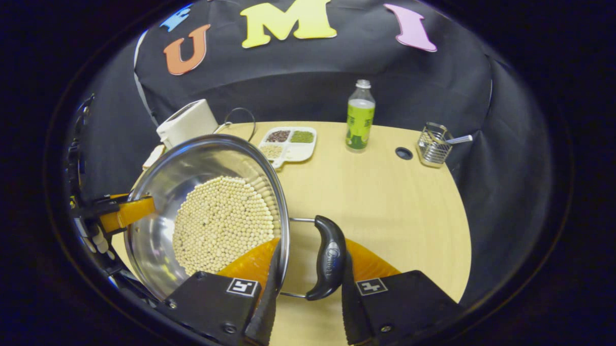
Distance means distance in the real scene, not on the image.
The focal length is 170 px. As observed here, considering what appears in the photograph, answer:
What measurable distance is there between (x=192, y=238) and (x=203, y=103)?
0.562 metres

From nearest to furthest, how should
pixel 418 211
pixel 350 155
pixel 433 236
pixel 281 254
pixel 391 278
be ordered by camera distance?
pixel 391 278
pixel 281 254
pixel 433 236
pixel 418 211
pixel 350 155

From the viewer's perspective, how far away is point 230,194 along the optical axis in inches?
8.45

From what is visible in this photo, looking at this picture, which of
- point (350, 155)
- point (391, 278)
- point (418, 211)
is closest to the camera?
point (391, 278)

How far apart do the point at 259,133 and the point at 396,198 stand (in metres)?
0.470

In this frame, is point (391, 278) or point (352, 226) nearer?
point (391, 278)

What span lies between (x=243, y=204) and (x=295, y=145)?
0.280 m

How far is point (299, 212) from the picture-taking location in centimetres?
32.3

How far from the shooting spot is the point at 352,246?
0.383ft

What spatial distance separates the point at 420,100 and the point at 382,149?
354 mm

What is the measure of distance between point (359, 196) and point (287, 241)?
9.98 inches

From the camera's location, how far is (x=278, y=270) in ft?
0.312

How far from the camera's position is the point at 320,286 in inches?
3.35

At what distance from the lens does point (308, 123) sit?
0.558 meters

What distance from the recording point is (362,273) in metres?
0.077

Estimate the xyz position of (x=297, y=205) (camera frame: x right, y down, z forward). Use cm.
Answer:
(-2.2, 7.8, 33.4)

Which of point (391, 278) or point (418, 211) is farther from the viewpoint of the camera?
point (418, 211)

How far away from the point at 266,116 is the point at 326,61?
375mm

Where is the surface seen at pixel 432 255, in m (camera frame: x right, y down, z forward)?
(0.244, 0.179, 0.208)

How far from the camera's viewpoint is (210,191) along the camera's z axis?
8.67 inches

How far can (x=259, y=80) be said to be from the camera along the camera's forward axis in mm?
540

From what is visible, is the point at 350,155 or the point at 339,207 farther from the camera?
the point at 350,155

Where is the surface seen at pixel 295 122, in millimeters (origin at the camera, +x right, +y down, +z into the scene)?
(-45, -208, 565)
